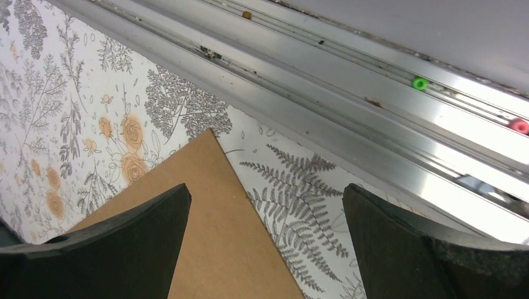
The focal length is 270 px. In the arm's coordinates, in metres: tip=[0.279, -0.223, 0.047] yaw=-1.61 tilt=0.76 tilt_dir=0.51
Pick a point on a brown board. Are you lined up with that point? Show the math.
Brown board: at (230, 266)
Where the gripper would land if lowered vertically: (293, 165)
Offset right in the image ≈ -0.057 m
Offset up in the image ≈ -0.099 m
Image right, in the arm's axes = (cos(yaw), sin(yaw)) = (cos(-1.61), sin(-1.61)) = (-0.039, -0.999)
Image up, in the arm's axes = (-sin(yaw), cos(yaw)) = (0.999, -0.039)
Move = offset right × image right + offset up × image up = -0.057 × (-0.039, -0.999) + (-0.099) × (0.999, -0.039) = (-0.097, 0.061) m
Goal = tip + move = (0.279, -0.223) + (-0.097, 0.061) = (0.182, -0.162) m
Distance to move = √((-0.097)² + 0.061²) = 0.115 m
Lined up (within 0.02 m)? 0.115 ≥ 0.02, so no
